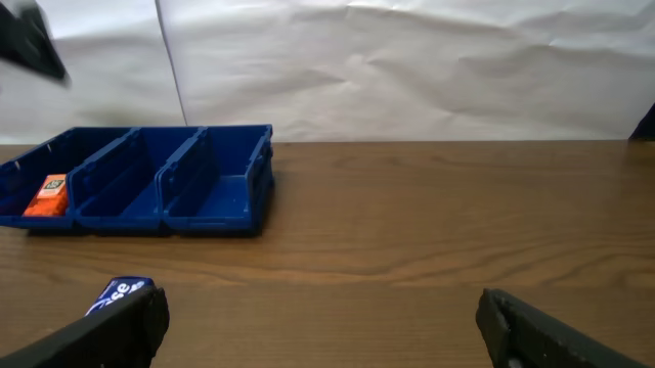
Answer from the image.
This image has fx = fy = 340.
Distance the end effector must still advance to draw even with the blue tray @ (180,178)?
I'd say 10.7 in.
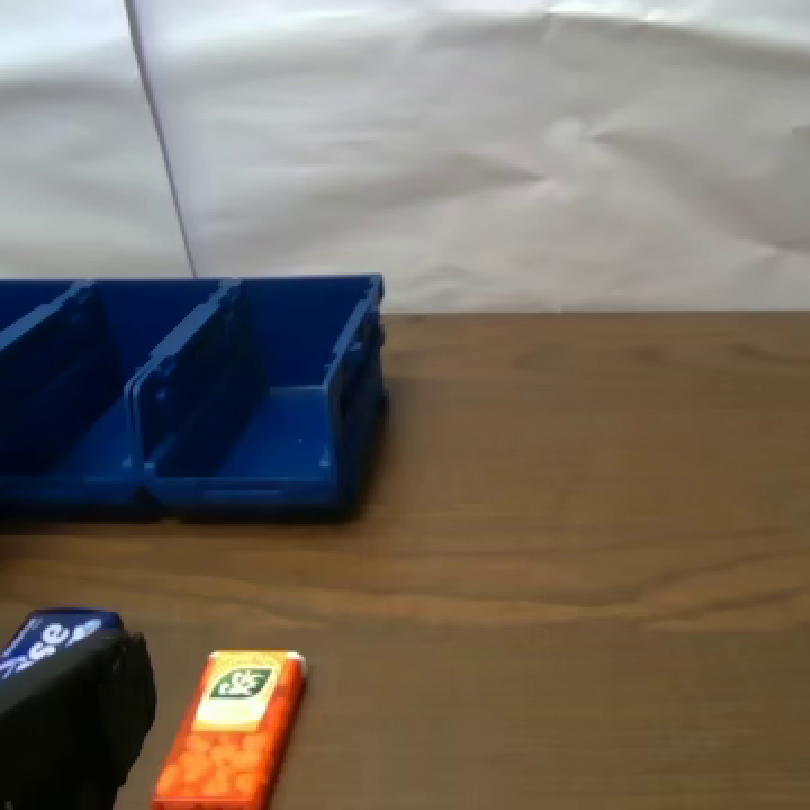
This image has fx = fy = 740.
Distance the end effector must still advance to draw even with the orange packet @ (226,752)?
I'd say 3.7 in.
